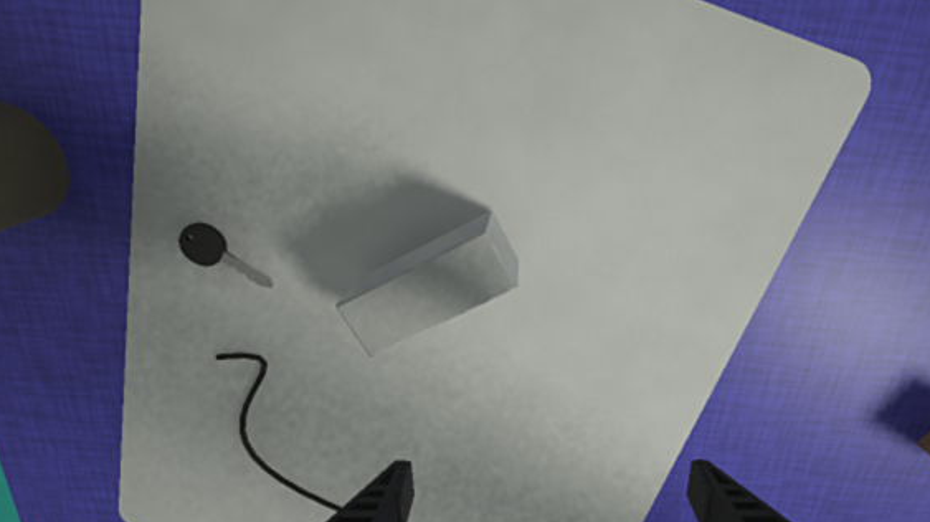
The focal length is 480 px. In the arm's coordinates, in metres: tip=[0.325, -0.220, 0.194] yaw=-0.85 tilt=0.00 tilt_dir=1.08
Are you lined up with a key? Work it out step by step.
Key: at (215, 251)
Where the gripper would land: (539, 330)
Gap right in the picture ≈ -0.182 m
Gap up in the picture ≈ 0.052 m
Picture right, in the arm's axes = (cos(yaw), sin(yaw)) = (cos(-0.85), sin(-0.85)) = (0.660, -0.751)
Picture up, in the arm's axes = (-sin(yaw), cos(yaw)) = (0.751, 0.660)
Move = gap right × picture right + gap up × picture up = -0.182 × (0.660, -0.751) + 0.052 × (0.751, 0.660) = (-0.081, 0.171) m
Goal = tip + move = (0.325, -0.220) + (-0.081, 0.171) = (0.244, -0.049) m
Length of the move = √((-0.081)² + 0.171²) = 0.189 m
Lined up (within 0.02 m)? 0.189 ≥ 0.02, so no
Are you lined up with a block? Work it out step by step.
Block: at (431, 284)
Where the gripper would land: (539, 330)
Gap right in the picture ≈ -0.053 m
Gap up in the picture ≈ 0.048 m
Picture right, in the arm's axes = (cos(yaw), sin(yaw)) = (cos(-0.85), sin(-0.85)) = (0.660, -0.751)
Picture up, in the arm's axes = (-sin(yaw), cos(yaw)) = (0.751, 0.660)
Move = gap right × picture right + gap up × picture up = -0.053 × (0.660, -0.751) + 0.048 × (0.751, 0.660) = (0.001, 0.071) m
Goal = tip + move = (0.325, -0.220) + (0.001, 0.071) = (0.326, -0.149) m
Length of the move = √(0.001² + 0.071²) = 0.071 m
Lined up (within 0.02 m)? 0.071 ≥ 0.02, so no
